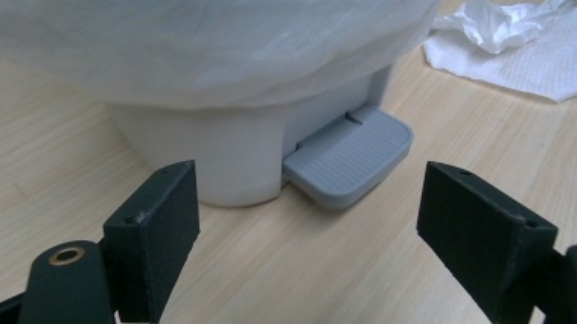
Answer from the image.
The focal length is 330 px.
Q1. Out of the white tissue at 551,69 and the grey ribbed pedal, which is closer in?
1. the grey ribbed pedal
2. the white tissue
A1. 1.

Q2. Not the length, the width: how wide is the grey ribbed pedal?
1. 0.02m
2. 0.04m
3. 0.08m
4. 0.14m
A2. 2.

